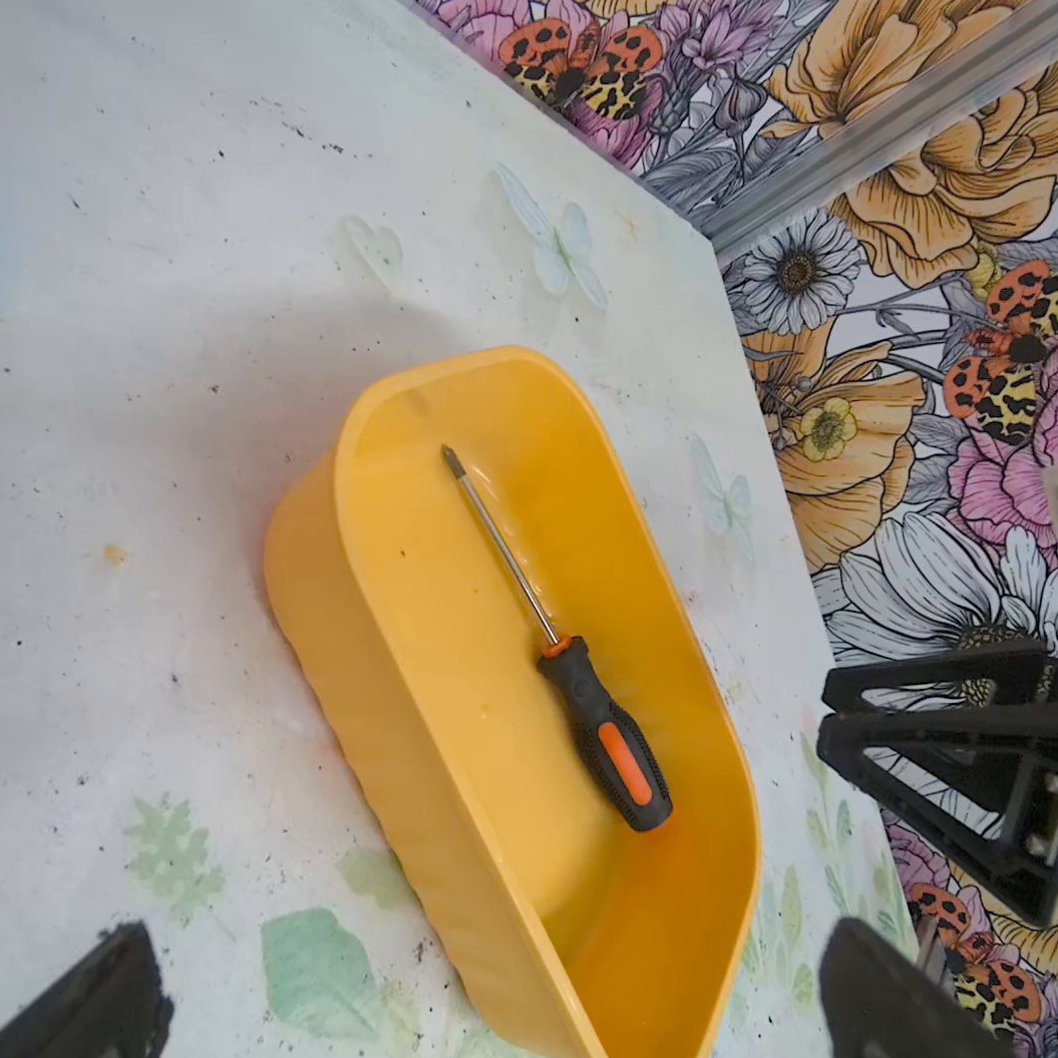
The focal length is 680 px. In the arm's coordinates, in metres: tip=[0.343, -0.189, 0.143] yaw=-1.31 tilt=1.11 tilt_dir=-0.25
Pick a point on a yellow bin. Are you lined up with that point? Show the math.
Yellow bin: pixel (589, 921)
Where the gripper would land if lowered vertically: (134, 950)
Offset right in the picture ~ 0.198 m
Offset up in the picture ~ 0.006 m
Picture right, in the arm's axes = (cos(yaw), sin(yaw)) = (cos(-1.31), sin(-1.31)) = (0.258, -0.966)
Picture up, in the arm's axes = (-sin(yaw), cos(yaw)) = (0.966, 0.258)
Move = offset right * picture right + offset up * picture up = 0.198 * (0.258, -0.966) + 0.006 * (0.966, 0.258) = (0.057, -0.190) m
Target = tip + move = (0.343, -0.189) + (0.057, -0.190) = (0.400, -0.379) m
Distance to move = sqrt(0.057**2 + (-0.190)**2) = 0.198 m
Lined up (within 0.02 m)? 0.198 >= 0.02, so no
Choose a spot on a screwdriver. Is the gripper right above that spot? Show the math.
Screwdriver: pixel (615, 754)
Where the gripper would land if lowered vertically: (134, 950)
Offset right in the picture ~ 0.193 m
Offset up in the picture ~ 0.073 m
Picture right, in the arm's axes = (cos(yaw), sin(yaw)) = (cos(-1.31), sin(-1.31)) = (0.258, -0.966)
Picture up, in the arm's axes = (-sin(yaw), cos(yaw)) = (0.966, 0.258)
Move = offset right * picture right + offset up * picture up = 0.193 * (0.258, -0.966) + 0.073 * (0.966, 0.258) = (0.120, -0.168) m
Target = tip + move = (0.343, -0.189) + (0.120, -0.168) = (0.463, -0.357) m
Distance to move = sqrt(0.120**2 + (-0.168)**2) = 0.206 m
Lined up (within 0.02 m)? 0.206 >= 0.02, so no
